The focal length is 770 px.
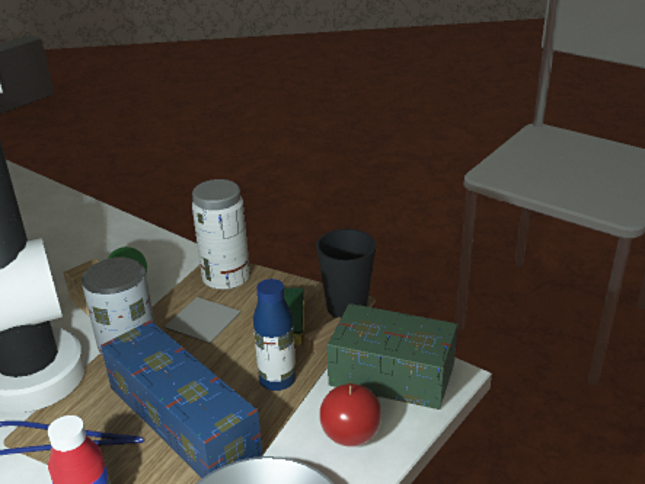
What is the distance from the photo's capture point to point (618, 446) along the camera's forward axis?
1732mm

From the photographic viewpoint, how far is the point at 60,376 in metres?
0.889

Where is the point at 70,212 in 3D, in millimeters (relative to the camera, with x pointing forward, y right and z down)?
(1278, -412, -48)

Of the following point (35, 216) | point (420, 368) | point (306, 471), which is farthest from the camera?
point (35, 216)

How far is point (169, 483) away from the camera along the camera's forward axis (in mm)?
795

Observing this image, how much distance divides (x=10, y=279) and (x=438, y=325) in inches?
18.70

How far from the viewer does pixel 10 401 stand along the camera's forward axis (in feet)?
2.864

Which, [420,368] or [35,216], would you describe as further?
[35,216]

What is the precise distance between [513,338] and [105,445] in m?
1.436

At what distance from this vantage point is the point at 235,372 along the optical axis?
0.935 meters

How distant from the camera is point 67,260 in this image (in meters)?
1.157

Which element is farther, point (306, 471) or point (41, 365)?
point (41, 365)

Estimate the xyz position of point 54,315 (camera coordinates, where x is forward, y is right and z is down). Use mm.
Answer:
(862, -296, 82)

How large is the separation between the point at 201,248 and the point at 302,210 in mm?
1633

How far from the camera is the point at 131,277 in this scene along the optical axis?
0.917 m

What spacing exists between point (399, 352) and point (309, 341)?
0.142m

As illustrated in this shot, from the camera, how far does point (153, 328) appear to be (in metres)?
0.903
